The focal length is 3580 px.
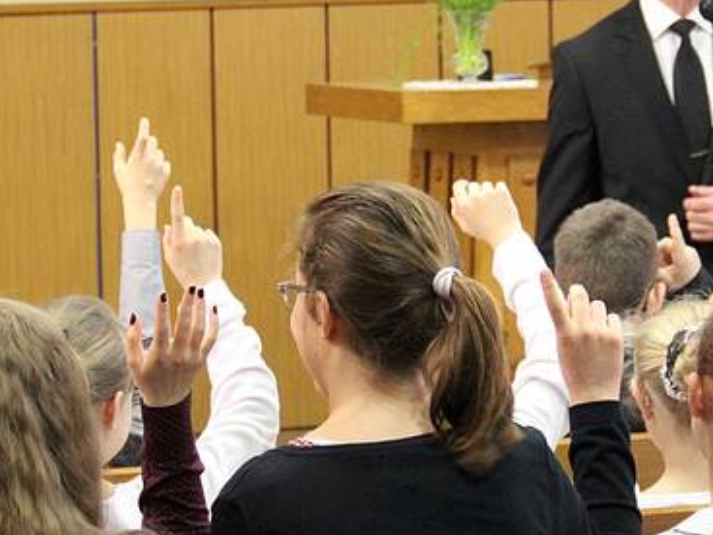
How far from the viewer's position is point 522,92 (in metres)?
9.51

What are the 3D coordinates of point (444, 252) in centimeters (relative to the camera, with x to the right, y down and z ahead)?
(11, -2, 443)

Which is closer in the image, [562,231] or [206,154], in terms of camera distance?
[562,231]

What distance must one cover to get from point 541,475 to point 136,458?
264cm

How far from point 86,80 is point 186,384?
25.4 ft

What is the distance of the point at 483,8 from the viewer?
10.5 metres

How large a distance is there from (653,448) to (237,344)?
1379mm

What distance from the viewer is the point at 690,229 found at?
8326 millimetres

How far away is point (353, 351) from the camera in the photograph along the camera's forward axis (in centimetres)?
437

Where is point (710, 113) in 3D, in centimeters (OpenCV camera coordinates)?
(86, -38, 875)

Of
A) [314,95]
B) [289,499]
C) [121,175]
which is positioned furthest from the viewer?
[314,95]

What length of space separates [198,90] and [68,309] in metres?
7.03

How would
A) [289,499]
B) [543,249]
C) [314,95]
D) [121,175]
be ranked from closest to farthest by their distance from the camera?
[289,499] → [121,175] → [543,249] → [314,95]

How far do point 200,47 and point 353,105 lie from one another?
198 cm

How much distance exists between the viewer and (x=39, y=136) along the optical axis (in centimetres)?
1220

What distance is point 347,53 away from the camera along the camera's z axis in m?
12.4

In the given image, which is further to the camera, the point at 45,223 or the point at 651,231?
the point at 45,223

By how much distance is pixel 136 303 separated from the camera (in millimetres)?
6491

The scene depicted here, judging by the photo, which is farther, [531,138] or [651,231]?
[531,138]

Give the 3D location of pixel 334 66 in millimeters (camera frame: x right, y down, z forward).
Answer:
(-77, -695, 12434)

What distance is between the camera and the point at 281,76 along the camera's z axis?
12.4m

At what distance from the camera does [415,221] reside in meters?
4.41

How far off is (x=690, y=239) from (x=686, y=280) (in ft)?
3.05
